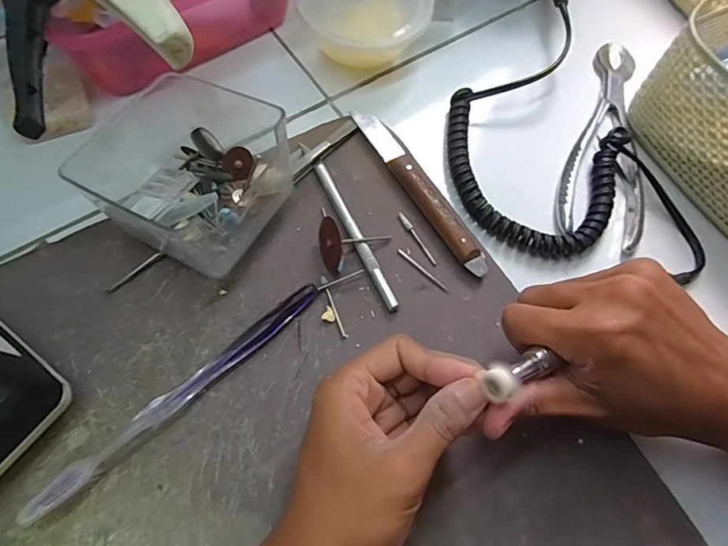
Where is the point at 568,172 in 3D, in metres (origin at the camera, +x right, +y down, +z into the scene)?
(0.149, -0.074, 0.334)

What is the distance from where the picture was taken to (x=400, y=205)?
31.8cm

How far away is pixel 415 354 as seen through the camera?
22.4 centimetres

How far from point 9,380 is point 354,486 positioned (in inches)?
6.49

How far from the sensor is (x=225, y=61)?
36.4cm

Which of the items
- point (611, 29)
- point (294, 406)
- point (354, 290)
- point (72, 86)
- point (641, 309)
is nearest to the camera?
point (641, 309)

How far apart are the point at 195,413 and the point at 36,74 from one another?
215 mm

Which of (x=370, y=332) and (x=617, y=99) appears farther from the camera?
(x=617, y=99)

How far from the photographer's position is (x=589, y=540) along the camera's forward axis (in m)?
0.25

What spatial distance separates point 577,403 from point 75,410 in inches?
10.55

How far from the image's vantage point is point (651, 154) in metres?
0.35

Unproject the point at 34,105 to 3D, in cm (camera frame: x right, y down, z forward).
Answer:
(-18.4, -9.4, 24.1)

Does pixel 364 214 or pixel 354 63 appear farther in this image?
pixel 354 63

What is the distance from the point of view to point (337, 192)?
0.31 meters

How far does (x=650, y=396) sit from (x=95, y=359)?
0.967 ft

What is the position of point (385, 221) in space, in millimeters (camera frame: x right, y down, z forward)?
(14, -36, 311)

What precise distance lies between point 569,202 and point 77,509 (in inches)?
14.02

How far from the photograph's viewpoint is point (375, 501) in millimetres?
185

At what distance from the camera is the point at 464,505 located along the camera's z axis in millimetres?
249

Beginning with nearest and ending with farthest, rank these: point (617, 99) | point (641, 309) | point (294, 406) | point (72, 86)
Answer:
point (641, 309) → point (294, 406) → point (72, 86) → point (617, 99)

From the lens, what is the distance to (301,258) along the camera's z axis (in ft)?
0.97

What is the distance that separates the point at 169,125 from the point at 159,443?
0.20 meters

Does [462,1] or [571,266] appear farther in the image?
[462,1]
